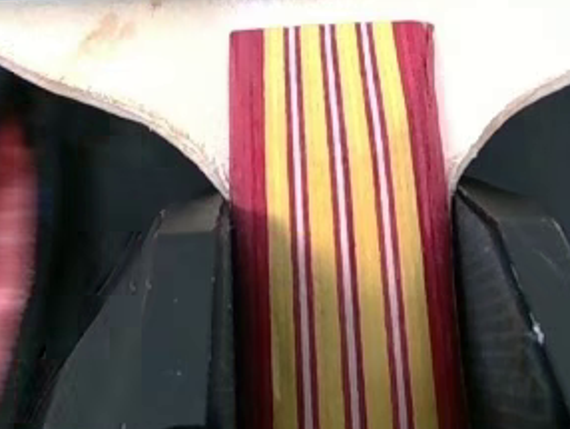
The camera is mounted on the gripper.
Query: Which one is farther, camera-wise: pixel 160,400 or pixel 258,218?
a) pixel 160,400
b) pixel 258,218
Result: b) pixel 258,218
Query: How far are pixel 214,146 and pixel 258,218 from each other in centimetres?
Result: 1.3cm.
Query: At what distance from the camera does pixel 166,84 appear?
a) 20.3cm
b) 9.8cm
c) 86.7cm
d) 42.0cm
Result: b) 9.8cm
